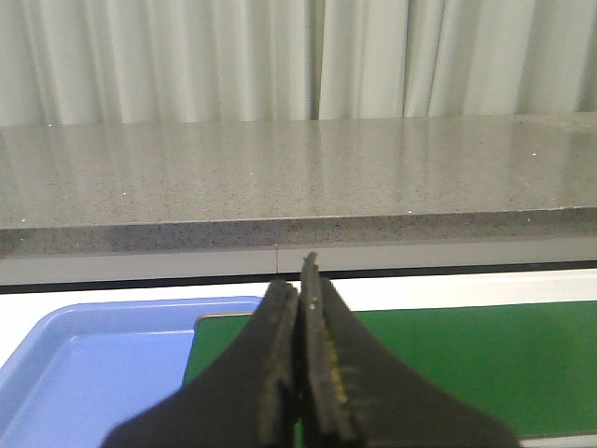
Is a blue tray visible?
Answer:
Yes
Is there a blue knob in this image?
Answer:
No
The surface at <330, 77> is how far from the camera?
Answer:
1148 mm
